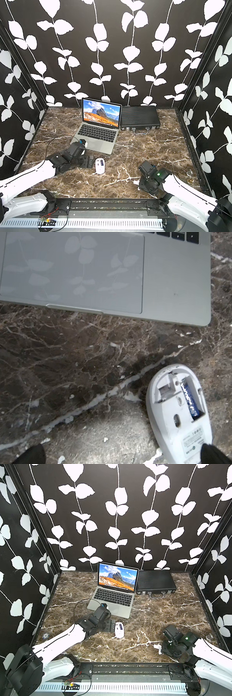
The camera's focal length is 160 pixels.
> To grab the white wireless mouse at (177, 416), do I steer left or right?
Right
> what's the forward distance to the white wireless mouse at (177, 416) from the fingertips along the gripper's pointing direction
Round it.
0.05 metres
